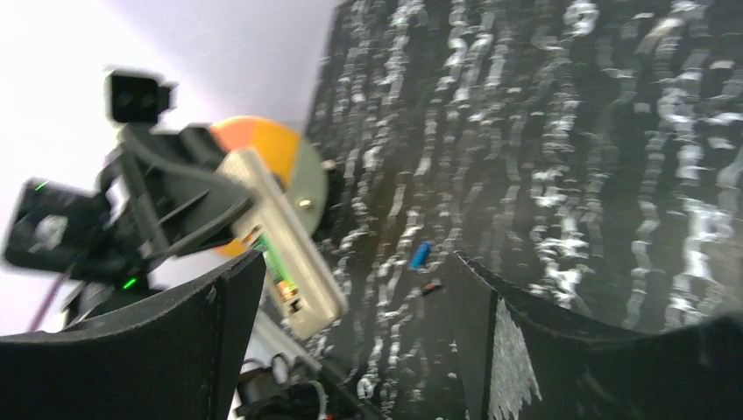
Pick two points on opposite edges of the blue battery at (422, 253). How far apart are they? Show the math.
Real span: about 4.1 cm
Edges: (415, 268), (428, 241)
Apparent span = sqrt((428 - 415)^2 + (268 - 241)^2) = 30 px
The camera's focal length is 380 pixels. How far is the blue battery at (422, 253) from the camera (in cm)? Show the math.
Distance from the camera = focal length * real span / apparent span = 380 * 4.1 / 30 = 51.9 cm
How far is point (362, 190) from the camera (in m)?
0.641
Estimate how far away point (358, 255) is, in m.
0.613
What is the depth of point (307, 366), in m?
0.658
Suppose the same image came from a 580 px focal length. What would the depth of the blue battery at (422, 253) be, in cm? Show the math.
Distance from the camera = focal length * real span / apparent span = 580 * 4.1 / 30 = 79.3 cm
